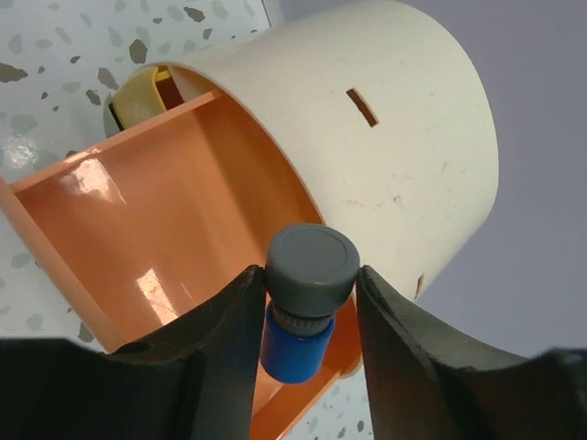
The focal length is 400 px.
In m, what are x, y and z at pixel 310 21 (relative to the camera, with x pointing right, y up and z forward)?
(0.011, 0.124, 0.247)

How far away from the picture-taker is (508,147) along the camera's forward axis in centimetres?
33.5

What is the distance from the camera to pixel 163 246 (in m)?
0.210

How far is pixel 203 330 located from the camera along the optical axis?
0.083 metres

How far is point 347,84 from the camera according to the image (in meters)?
0.202

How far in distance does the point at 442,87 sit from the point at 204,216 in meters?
0.159

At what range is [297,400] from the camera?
248mm

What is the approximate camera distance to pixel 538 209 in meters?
0.339

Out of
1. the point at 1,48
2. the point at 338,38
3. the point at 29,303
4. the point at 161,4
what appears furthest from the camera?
the point at 161,4

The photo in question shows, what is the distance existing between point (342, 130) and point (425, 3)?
227 millimetres

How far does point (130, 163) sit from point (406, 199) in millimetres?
141

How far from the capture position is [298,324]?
0.455 feet

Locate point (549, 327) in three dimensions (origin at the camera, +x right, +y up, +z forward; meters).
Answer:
(0.258, -0.109, 0.382)

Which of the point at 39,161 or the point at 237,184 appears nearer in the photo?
the point at 237,184

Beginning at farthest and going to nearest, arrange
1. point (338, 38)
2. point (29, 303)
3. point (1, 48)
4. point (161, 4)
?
point (161, 4)
point (29, 303)
point (1, 48)
point (338, 38)

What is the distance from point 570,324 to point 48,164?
19.25 inches

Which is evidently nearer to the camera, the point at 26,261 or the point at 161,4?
the point at 26,261

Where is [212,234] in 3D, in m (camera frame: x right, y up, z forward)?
(-0.045, -0.008, 0.226)

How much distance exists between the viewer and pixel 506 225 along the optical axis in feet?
1.210

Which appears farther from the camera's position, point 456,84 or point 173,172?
point 456,84

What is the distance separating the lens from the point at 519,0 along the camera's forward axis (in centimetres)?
28.2

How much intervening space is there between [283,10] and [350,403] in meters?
0.528

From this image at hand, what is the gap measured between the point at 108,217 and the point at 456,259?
369 mm
